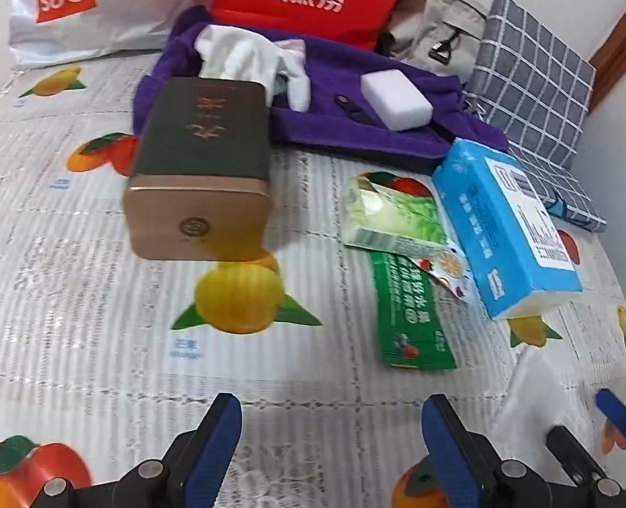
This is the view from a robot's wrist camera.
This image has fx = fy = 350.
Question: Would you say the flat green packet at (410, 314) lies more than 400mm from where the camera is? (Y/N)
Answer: N.

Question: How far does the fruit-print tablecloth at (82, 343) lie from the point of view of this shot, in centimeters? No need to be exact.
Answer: 16cm.

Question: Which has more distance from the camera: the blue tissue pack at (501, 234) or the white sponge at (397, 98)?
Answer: The white sponge.

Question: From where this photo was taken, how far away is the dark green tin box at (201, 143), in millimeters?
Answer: 184mm.

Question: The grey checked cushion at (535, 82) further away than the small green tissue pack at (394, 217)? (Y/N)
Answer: Y.

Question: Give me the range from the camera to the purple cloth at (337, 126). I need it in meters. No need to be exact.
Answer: 0.28m.

